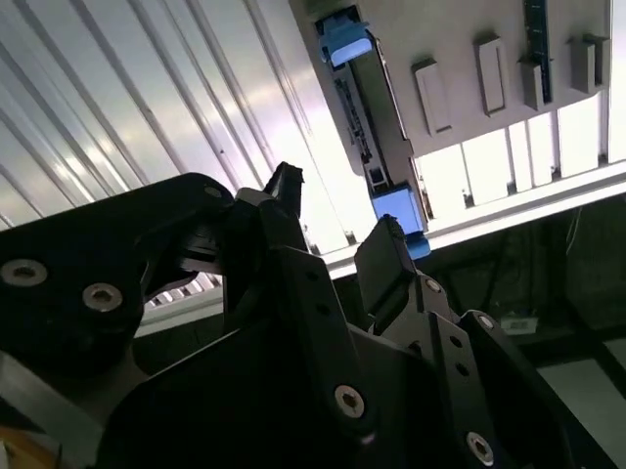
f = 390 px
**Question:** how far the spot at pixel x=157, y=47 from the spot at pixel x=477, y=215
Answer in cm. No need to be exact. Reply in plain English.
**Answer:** That's roughly 32 cm.

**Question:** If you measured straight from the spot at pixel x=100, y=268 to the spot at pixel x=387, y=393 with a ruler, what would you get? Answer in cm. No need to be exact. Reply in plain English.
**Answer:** About 6 cm apart.

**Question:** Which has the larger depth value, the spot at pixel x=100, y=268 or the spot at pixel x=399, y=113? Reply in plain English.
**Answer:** The spot at pixel x=399, y=113 is further.

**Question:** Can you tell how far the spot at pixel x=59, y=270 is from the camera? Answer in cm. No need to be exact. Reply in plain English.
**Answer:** I'd estimate 6 cm.

